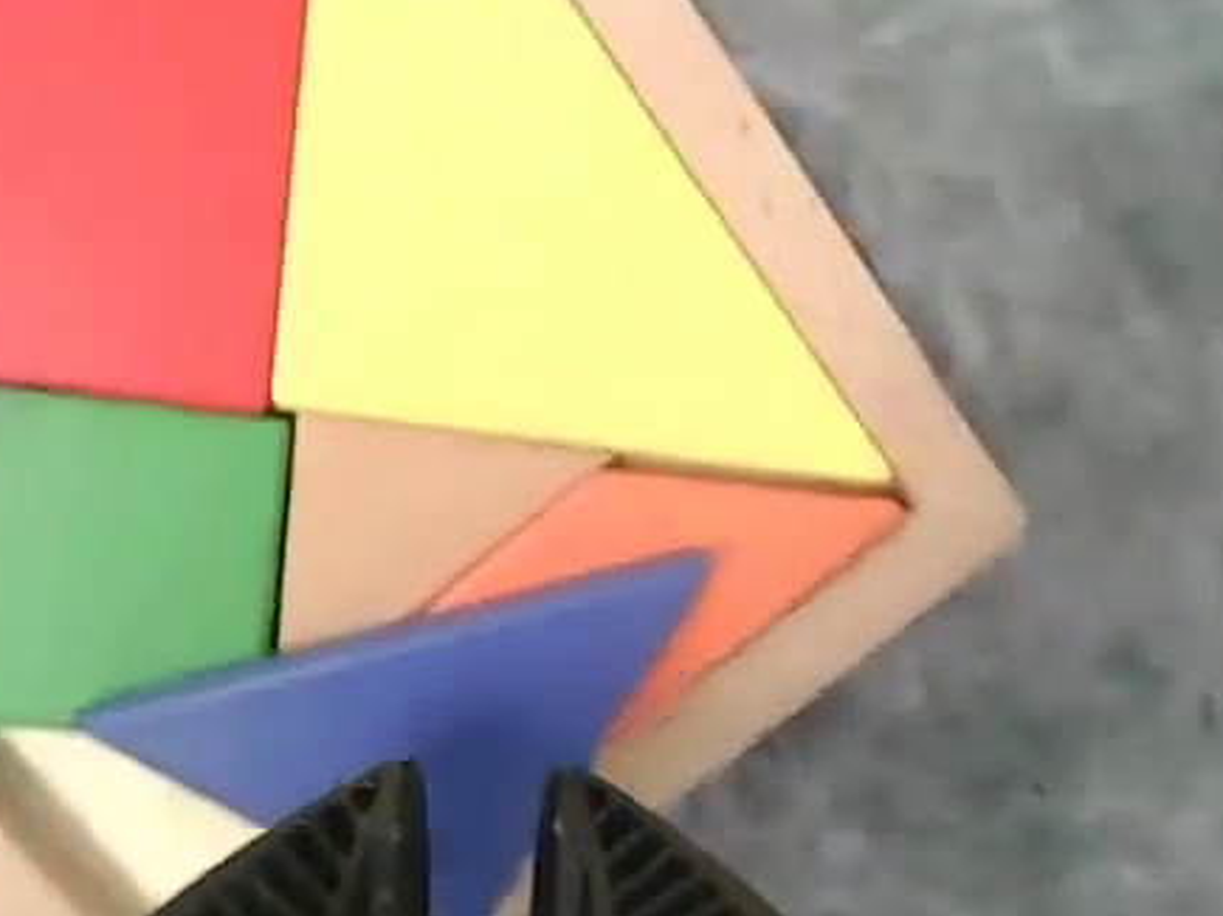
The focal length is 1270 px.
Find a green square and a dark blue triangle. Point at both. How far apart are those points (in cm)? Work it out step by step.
Green square: pixel (108, 531), depth ≈ 13.6 cm
Dark blue triangle: pixel (494, 694), depth ≈ 14.1 cm
Gap across the image ≈ 4.5 cm
Depth gap = 14.1 - 13.6 = 0.5 cm
Distance = sqrt(gap across the image^2 + depth gap^2) = sqrt(4.5^2 + 0.5^2) = 4.5 cm
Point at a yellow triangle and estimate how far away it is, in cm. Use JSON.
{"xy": [514, 266], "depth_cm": 13.5}
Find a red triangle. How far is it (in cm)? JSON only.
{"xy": [38, 195], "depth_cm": 12.9}
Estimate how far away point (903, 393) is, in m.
0.142
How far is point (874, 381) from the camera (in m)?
0.141
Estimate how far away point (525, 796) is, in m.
0.145
